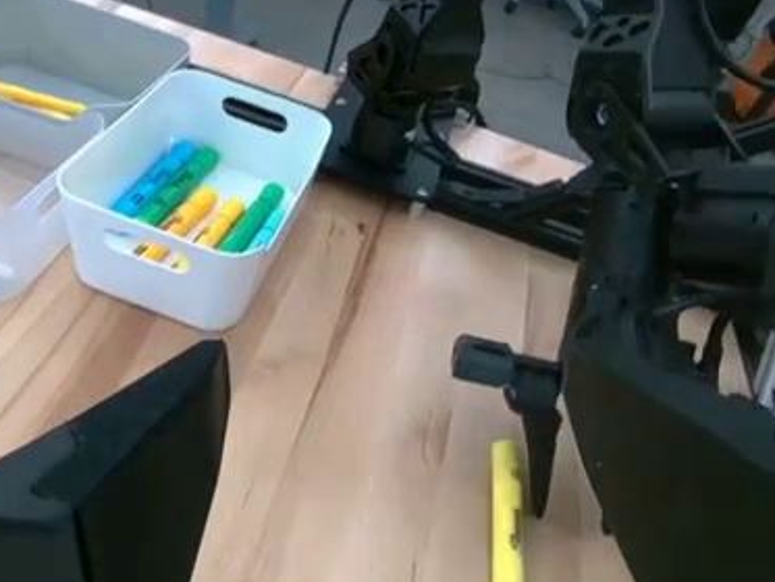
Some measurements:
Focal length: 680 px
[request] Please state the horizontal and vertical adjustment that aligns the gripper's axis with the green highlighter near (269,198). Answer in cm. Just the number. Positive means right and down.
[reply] -7.1, 8.6
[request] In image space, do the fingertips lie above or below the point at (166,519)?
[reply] above
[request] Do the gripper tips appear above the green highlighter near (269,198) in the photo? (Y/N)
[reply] N
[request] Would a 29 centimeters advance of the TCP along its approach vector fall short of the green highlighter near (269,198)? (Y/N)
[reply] Y
